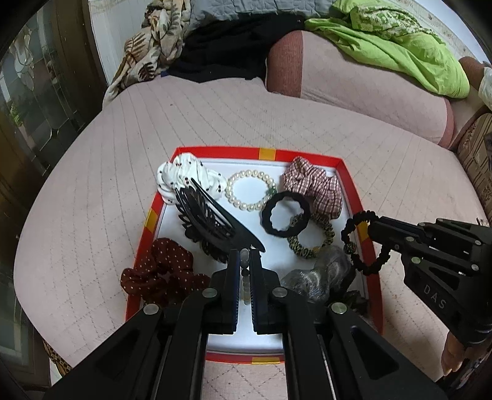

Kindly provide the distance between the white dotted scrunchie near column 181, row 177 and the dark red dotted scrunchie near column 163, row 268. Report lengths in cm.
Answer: 9.7
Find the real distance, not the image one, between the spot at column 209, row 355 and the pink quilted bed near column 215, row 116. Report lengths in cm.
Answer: 40.6
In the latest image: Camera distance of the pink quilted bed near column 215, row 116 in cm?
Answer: 37.8
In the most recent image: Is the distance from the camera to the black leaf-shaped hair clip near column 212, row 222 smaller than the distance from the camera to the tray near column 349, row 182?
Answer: yep
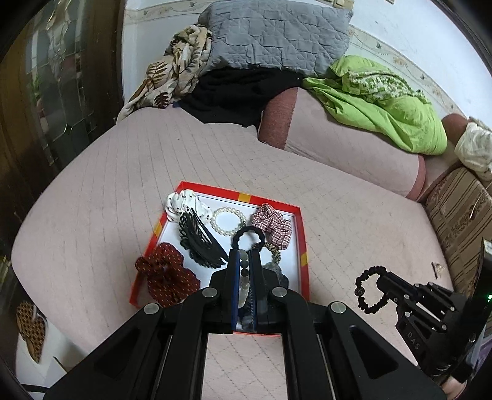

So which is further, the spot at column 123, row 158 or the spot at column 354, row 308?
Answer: spot at column 123, row 158
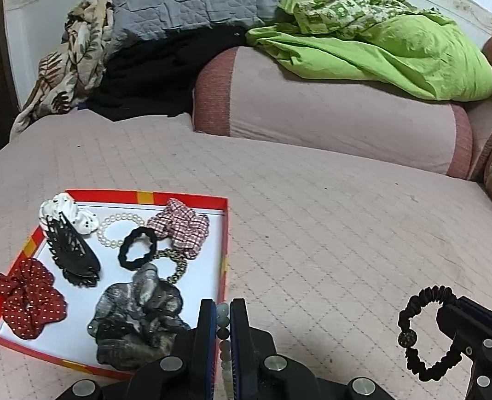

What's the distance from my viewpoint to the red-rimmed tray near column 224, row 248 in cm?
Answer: 33.6
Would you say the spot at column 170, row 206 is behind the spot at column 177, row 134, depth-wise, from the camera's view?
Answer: nope
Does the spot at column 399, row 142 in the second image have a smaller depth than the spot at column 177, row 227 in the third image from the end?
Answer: nope
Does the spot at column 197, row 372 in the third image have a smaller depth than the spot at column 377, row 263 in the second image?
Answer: yep
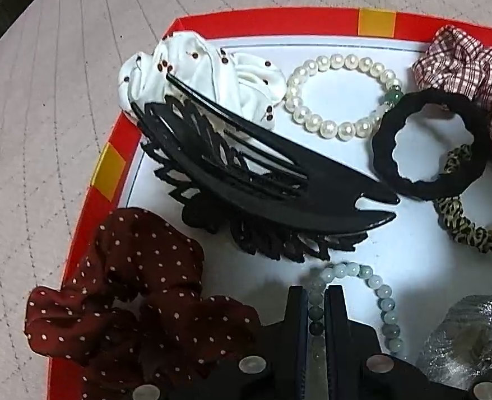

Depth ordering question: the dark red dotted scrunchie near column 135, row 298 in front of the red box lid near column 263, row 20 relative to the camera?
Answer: yep
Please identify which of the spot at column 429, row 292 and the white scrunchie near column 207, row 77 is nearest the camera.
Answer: spot at column 429, row 292
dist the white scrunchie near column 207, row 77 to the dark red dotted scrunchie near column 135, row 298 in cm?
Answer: 9.7
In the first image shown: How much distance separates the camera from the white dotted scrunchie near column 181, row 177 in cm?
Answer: 19.7
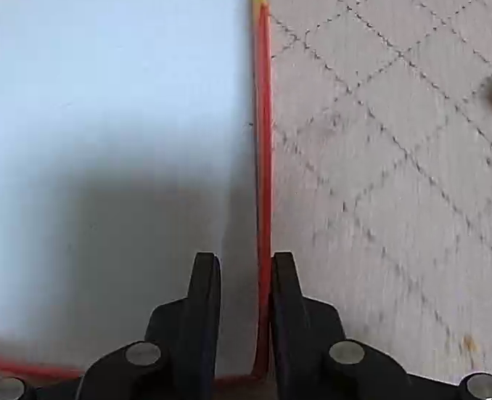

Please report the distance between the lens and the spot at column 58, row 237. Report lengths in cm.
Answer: 15.6
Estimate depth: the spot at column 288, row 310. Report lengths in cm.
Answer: 9.3
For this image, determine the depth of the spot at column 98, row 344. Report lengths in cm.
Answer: 13.9
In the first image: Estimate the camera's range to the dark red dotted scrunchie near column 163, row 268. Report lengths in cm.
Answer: 16.2
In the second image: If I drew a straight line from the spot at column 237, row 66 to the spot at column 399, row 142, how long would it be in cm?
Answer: 69.9
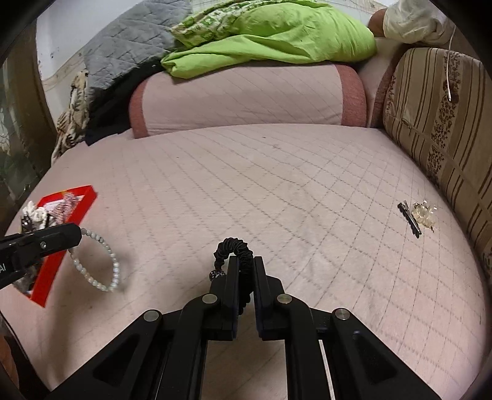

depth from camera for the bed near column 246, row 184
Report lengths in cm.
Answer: 28.8
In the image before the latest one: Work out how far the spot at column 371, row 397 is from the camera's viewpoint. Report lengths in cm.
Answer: 6.7
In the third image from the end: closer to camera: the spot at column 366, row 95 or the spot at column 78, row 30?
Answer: spot at column 366, row 95
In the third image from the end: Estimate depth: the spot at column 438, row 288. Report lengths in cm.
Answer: 12.5
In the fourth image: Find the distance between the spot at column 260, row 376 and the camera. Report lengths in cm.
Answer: 7.1
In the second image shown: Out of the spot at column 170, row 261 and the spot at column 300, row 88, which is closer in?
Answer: spot at column 170, row 261
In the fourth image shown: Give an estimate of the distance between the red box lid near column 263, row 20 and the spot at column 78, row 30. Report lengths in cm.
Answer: 24.2
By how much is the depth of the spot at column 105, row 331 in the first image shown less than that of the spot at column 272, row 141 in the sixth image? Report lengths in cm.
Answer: 24.5
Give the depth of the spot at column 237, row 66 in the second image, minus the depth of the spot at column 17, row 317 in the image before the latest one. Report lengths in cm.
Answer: 43.9
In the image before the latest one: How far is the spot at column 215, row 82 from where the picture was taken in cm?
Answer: 17.8
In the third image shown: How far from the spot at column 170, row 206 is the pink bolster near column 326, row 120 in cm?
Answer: 45.2
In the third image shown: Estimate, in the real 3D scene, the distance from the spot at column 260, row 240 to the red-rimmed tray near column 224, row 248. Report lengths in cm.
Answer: 6.8
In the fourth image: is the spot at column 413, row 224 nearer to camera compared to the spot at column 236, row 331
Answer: nope
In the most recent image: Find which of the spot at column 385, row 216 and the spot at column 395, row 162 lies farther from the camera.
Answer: spot at column 395, row 162
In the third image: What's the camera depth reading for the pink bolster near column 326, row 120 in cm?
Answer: 64.7
